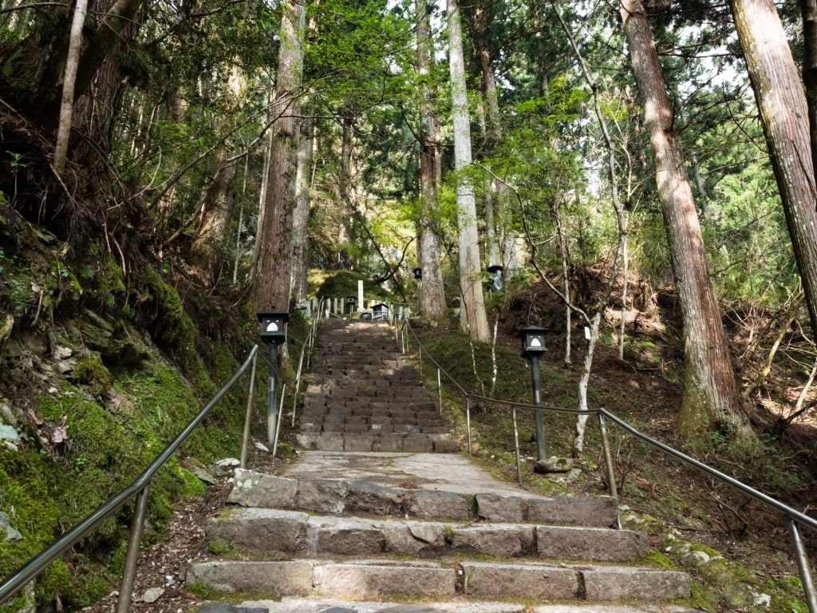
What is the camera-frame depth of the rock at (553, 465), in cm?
484.8
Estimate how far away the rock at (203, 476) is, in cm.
373.2
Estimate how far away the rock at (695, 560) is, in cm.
326.2
